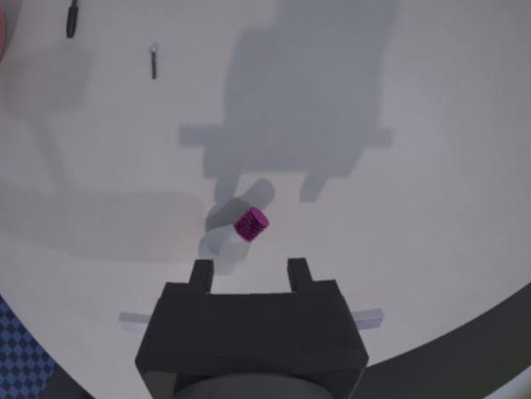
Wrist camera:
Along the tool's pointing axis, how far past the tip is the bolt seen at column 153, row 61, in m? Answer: 0.037m from the fingertips.
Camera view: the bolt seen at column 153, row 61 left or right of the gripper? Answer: I'm going with left.
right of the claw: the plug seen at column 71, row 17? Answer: No
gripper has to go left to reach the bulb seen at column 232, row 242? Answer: Yes
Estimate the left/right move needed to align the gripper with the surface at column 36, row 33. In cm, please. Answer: About 16.5cm left.
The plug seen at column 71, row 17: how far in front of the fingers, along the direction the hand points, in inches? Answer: About 1.3in, forward only.
